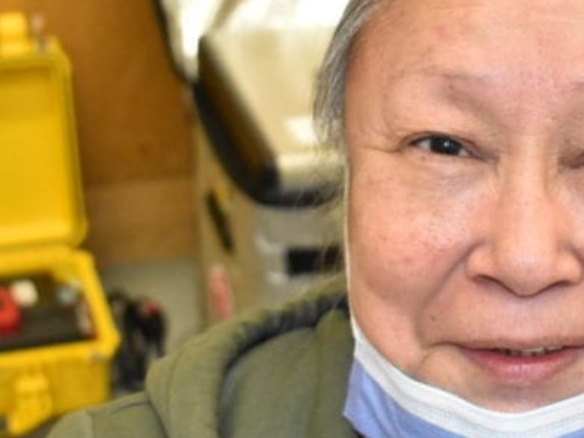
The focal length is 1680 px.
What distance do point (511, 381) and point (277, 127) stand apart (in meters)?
1.04

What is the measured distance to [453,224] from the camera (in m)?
1.11

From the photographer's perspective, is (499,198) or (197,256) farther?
(197,256)

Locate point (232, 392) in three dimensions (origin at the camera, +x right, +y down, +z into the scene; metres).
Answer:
(-0.05, 0.13, 1.28)

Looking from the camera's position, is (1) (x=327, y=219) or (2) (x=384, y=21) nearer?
(2) (x=384, y=21)

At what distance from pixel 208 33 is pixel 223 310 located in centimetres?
40

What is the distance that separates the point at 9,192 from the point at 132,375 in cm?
36

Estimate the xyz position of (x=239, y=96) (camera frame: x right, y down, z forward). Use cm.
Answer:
(-7, -16, 221)

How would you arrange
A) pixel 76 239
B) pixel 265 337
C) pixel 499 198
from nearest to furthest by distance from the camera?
1. pixel 499 198
2. pixel 265 337
3. pixel 76 239

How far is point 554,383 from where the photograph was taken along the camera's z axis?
1.13 meters

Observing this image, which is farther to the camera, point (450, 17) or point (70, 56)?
point (70, 56)

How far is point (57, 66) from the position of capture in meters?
2.55

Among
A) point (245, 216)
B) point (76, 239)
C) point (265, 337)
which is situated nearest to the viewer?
point (265, 337)

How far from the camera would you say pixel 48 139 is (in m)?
2.64

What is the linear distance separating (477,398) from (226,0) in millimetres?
1492

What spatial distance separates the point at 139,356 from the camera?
255 cm

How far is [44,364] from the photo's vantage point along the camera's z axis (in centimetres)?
238

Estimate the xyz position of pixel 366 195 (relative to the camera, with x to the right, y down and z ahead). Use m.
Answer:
(0.05, -0.02, 1.16)

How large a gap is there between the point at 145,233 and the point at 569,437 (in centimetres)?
184

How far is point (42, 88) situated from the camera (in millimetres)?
2622

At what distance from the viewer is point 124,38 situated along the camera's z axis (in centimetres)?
279

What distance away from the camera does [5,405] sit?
7.94 ft

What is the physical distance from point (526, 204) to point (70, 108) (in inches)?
60.9
